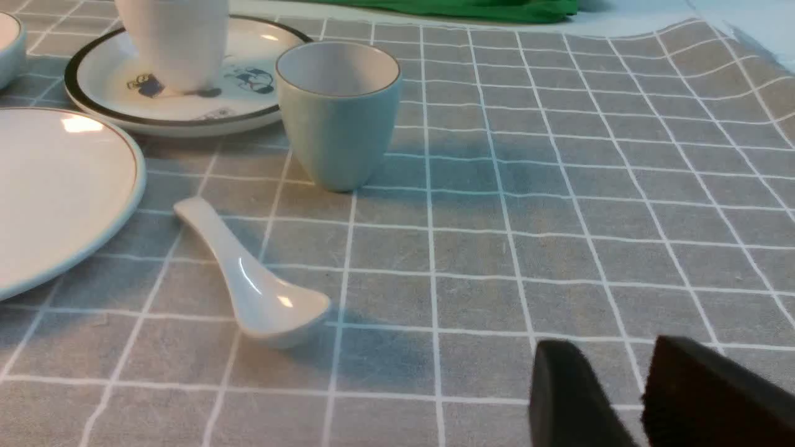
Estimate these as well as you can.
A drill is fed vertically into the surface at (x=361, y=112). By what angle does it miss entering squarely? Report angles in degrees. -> 83 deg.
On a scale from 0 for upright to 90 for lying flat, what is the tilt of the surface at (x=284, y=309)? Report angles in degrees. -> 65 deg.
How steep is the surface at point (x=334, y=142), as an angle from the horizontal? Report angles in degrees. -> 79 deg.
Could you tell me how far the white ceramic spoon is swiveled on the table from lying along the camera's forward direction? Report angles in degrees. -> 47 deg.
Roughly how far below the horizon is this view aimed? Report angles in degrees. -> 41 deg.
